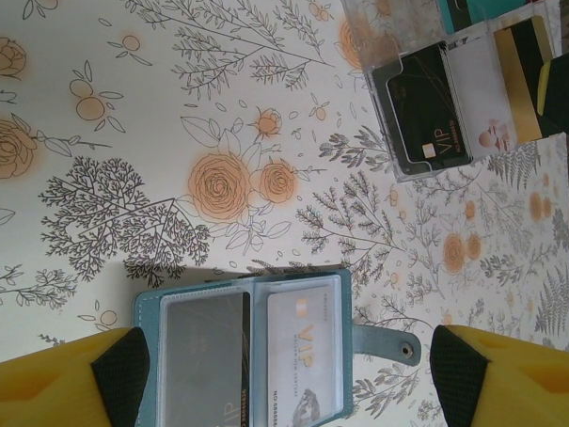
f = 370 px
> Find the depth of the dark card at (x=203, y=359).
It's 19.0 cm away.
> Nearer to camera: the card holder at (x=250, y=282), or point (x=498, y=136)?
The card holder at (x=250, y=282) is closer to the camera.
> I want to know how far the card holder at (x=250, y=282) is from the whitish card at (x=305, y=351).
They're about 5.9 cm apart.
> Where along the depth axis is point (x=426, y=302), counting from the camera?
Point (x=426, y=302) sits about 33.5 cm away.
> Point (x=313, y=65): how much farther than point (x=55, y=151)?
9.7 cm, approximately.
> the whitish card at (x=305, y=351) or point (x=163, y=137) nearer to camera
Point (x=163, y=137) is nearer the lens.
